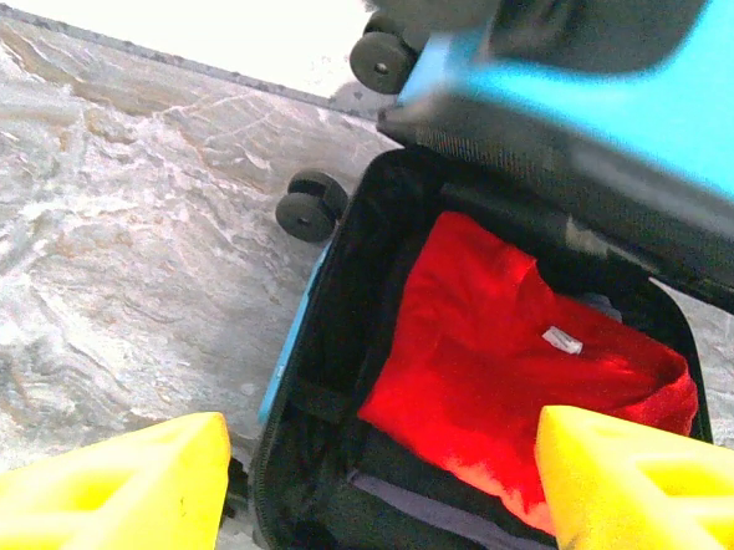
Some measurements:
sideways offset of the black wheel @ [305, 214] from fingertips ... left by 3 inches
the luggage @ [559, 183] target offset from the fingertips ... right by 2 inches; up by 1 inch; forward by 4 inches
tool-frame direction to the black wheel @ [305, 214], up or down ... down
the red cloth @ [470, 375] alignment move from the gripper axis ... right by 3 inches; down by 6 inches
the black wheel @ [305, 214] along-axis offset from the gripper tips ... 14 inches
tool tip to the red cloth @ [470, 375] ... 10 inches
